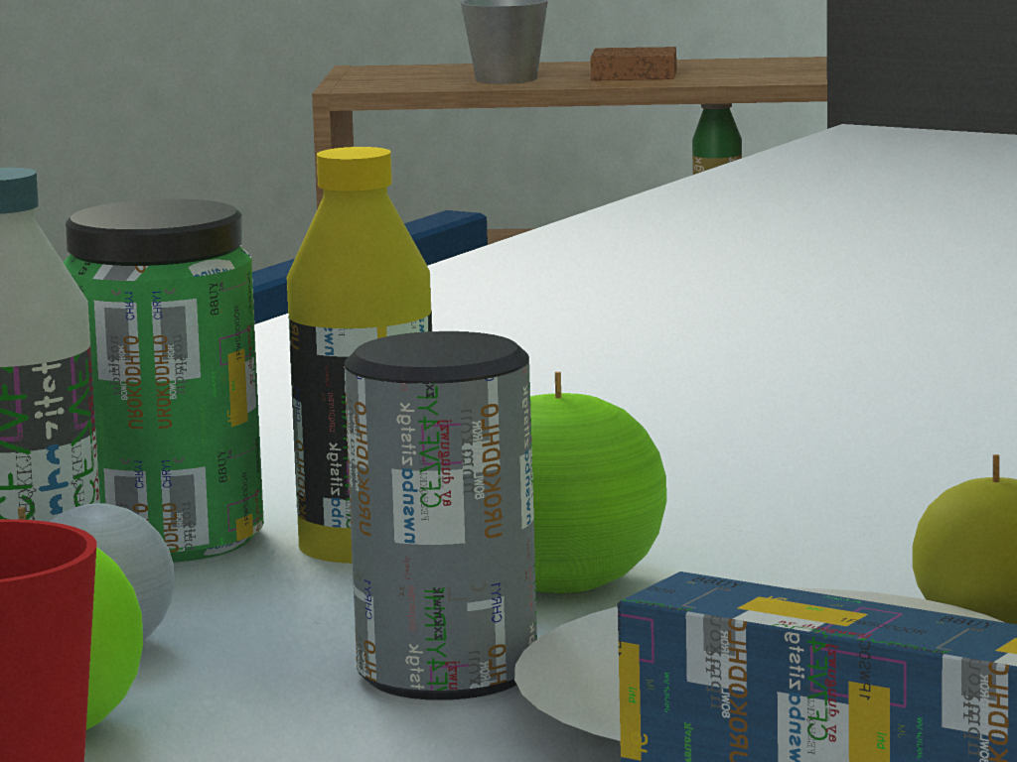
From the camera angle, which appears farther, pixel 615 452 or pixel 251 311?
pixel 251 311

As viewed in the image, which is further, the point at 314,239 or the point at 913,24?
the point at 913,24

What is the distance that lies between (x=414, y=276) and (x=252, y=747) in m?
0.266

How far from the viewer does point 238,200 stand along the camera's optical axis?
539.5cm

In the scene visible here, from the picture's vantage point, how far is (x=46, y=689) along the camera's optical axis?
40.05 inches

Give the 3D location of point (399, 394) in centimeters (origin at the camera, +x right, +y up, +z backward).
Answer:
(-3.8, -0.5, -115.5)

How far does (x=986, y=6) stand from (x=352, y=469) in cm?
126.5

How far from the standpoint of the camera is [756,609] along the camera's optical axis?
99.6 cm

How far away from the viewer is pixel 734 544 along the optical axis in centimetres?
136.5

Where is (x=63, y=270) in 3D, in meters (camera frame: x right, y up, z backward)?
(-0.172, 0.043, -1.282)

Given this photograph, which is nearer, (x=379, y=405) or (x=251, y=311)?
(x=379, y=405)

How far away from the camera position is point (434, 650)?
1.174m

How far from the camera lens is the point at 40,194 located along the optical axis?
513.6 cm

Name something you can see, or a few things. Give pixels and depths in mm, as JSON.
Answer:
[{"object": "jar", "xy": [173, 367], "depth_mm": 1338}]

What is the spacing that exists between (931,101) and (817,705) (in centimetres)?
145.5

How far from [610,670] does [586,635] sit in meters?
0.025

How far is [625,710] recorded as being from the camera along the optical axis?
3.331ft

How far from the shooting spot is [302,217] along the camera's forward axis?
5.488 m
